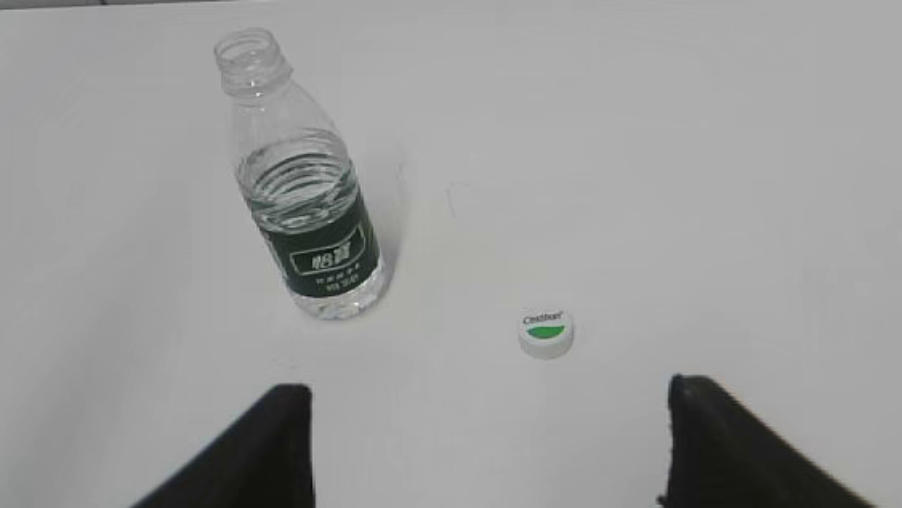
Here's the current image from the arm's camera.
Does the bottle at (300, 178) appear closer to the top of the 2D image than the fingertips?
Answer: yes
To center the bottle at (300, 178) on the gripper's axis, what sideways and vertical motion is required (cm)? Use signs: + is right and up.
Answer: -9.0, -4.4
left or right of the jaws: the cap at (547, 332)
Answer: right
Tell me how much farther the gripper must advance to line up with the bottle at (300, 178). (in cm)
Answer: 28.1
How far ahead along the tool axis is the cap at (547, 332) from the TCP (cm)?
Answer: 28.1
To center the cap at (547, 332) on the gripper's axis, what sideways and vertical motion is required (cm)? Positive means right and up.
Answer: 3.6, -13.3
